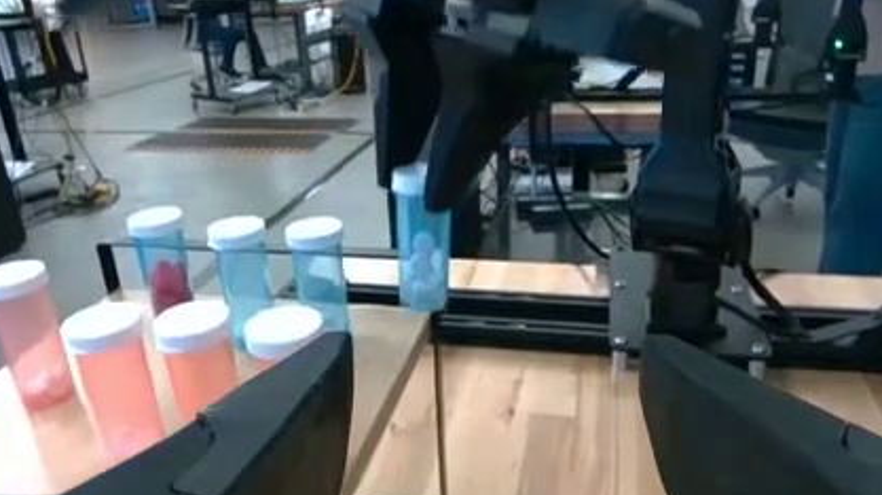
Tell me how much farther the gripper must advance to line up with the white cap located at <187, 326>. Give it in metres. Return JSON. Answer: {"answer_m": 0.118}
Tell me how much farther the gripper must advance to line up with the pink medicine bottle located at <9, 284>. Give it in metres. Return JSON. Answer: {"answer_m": 0.164}
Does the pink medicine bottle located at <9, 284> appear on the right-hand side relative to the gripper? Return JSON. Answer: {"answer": false}
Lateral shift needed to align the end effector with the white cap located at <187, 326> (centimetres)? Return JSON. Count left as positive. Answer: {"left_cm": 10.2}
